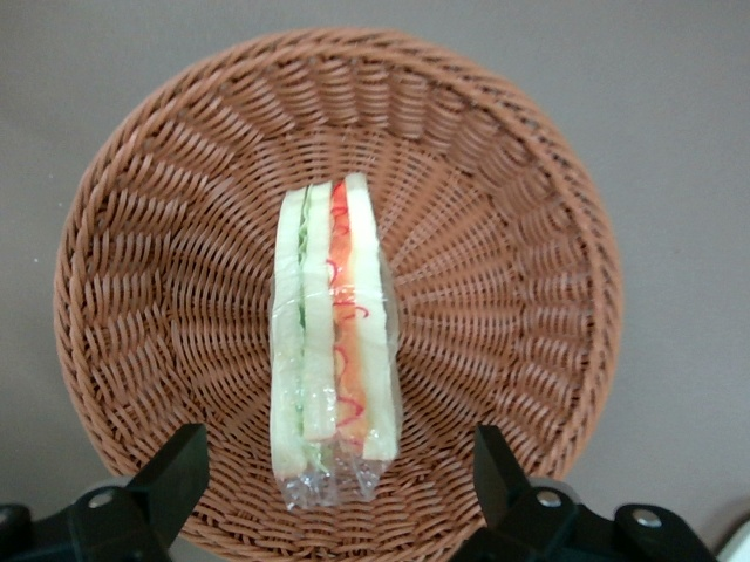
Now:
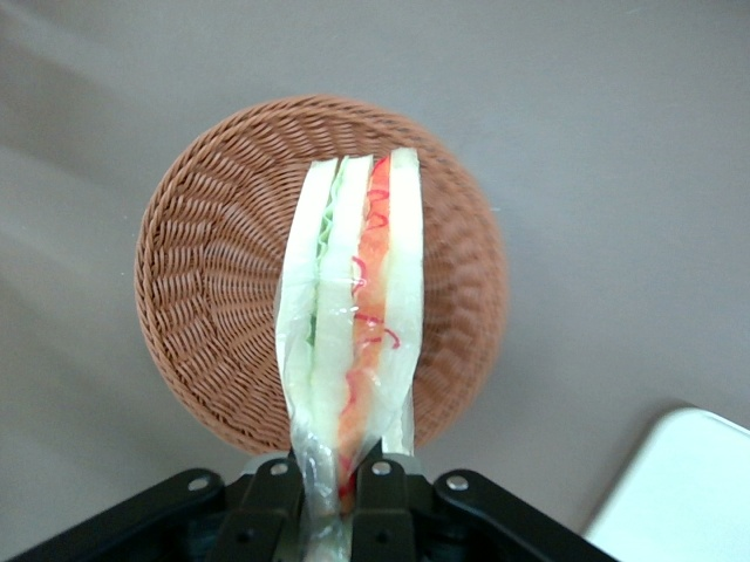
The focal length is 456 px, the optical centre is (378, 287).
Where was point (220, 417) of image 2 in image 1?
hidden
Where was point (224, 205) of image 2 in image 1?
[211, 179]
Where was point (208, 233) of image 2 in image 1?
[180, 217]
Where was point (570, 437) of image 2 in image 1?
hidden
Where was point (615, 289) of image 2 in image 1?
[716, 355]
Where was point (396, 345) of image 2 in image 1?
moved
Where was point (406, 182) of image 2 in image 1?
moved
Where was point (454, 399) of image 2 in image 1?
hidden
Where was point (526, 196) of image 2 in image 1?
[625, 222]
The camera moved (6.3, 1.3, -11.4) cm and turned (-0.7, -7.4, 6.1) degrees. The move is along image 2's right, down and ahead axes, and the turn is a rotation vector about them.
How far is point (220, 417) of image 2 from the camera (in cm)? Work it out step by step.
In image 1: hidden, so can't triangulate
Depth by eye ≈ 37.8 cm
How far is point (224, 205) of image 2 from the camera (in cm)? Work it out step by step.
In image 1: (211, 179)
Lens distortion: small
Without the rotation = (211, 179) rotated by (0.7, 7.4, -6.1) degrees = (264, 192)
Parallax in x = 264 - 224 = 40 px
Pixels from centre = 264 - 378 = -114 px
Depth = (focal length × move right - pixels from centre × move ahead) / parallax = (456 × 6.3 - (-114) × (-11.4)) / 40 = (2872.8 - 1299.6) / 40 = 1573.2 / 40 = 39.3 cm
